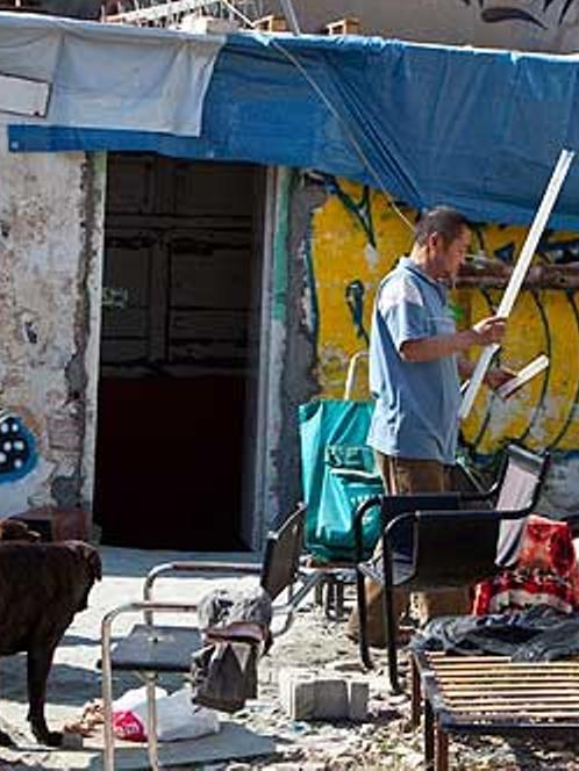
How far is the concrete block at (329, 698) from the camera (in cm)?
835.9
